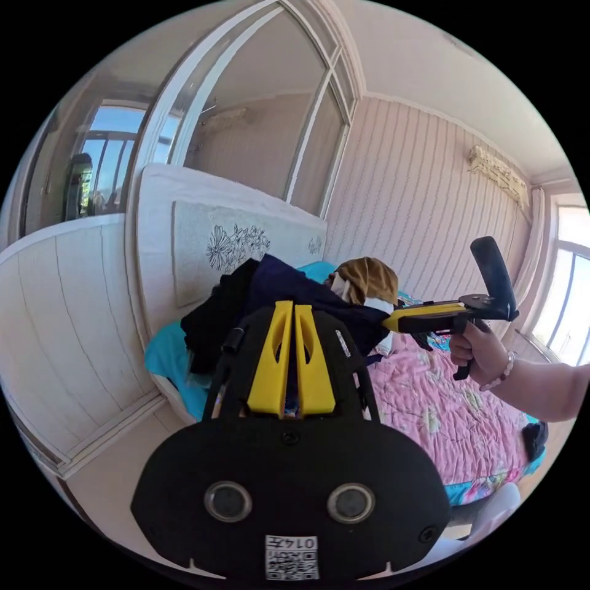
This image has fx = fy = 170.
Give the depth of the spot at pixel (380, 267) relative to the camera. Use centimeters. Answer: 53.1
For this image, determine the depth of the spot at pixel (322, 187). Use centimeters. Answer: 147.6
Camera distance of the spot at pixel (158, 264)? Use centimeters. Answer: 39.8
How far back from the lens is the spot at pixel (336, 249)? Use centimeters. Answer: 175.7
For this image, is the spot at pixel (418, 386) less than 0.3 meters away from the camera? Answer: nope
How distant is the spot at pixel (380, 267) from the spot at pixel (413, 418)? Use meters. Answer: 0.504
